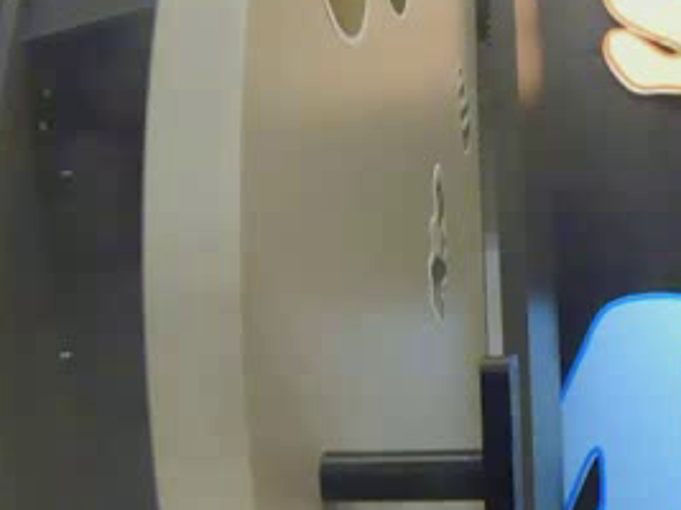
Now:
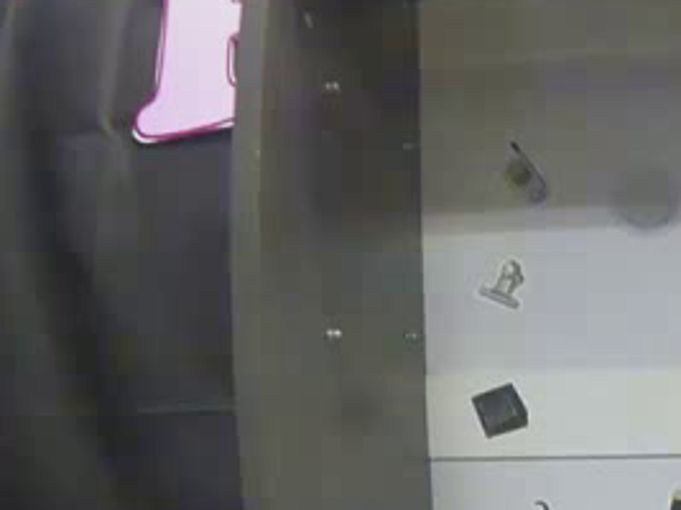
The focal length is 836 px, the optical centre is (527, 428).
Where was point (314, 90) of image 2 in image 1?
[48, 178]
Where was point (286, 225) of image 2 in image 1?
[21, 281]
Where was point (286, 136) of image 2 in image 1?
[20, 216]
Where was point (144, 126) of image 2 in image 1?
hidden
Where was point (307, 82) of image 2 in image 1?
[40, 173]
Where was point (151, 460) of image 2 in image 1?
hidden
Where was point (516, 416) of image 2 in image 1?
hidden
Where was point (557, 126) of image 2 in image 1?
hidden
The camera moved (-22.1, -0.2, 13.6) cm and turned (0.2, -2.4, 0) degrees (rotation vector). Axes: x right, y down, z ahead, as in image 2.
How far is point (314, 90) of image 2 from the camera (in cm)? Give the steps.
In image 1: (48, 178)
Lens distortion: too large to triangulate
Estimated depth ≈ 42.5 cm
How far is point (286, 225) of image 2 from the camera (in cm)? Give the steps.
In image 1: (21, 281)
Lens distortion: too large to triangulate
Estimated depth ≈ 39.5 cm
